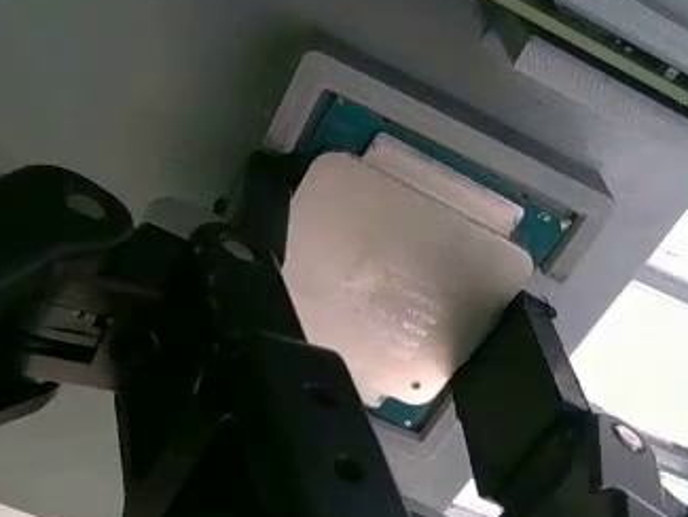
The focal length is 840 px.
How long would a straight line from the cpu located at (403, 278) to pixel (145, 314) be? -> That's roughly 2.1 inches.
More than 10 inches between the camera and the cpu located at (403, 278)? -> Nope
If you measured from the camera, how much farther would pixel (684, 170) be than pixel (62, 263)? -> I'd say 2.2 inches.
